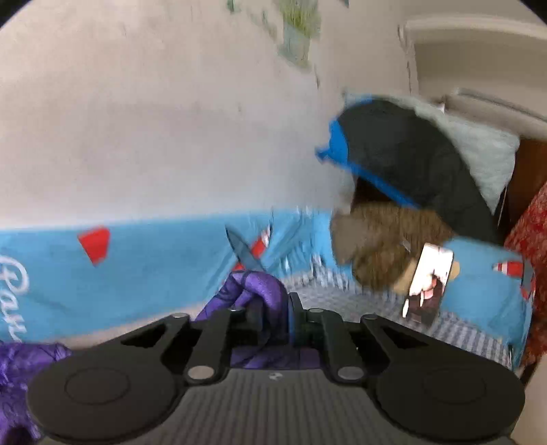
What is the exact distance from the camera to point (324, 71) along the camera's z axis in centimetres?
63.1

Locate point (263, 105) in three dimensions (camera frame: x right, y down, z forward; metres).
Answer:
(-0.028, -0.299, 0.529)

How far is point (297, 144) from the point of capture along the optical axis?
61.6 centimetres

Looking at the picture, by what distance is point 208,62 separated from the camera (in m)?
0.422

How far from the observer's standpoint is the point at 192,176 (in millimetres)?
457

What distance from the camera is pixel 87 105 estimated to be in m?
0.300

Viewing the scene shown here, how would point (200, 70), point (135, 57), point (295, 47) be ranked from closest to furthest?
1. point (135, 57)
2. point (200, 70)
3. point (295, 47)

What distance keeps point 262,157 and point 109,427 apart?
56.5 centimetres

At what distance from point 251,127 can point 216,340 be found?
52.5cm

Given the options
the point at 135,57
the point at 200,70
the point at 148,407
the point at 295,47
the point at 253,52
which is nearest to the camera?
the point at 148,407

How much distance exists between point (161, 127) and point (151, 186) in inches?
4.29

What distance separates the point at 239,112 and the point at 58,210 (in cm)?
39.9

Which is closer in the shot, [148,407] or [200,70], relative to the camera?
[148,407]

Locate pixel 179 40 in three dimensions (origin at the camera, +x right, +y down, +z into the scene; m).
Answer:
(-0.188, -0.387, 0.369)

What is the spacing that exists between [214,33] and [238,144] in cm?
26.6

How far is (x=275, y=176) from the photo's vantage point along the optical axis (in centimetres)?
58.4

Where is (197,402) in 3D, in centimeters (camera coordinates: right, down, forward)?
(-1.7, 3.5, 4.5)

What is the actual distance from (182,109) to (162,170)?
124 mm

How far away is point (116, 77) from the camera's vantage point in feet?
1.042

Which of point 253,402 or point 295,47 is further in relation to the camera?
point 295,47

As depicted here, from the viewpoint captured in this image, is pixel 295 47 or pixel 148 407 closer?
pixel 148 407

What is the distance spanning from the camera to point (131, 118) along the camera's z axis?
14.18 inches

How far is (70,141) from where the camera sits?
29.7 centimetres
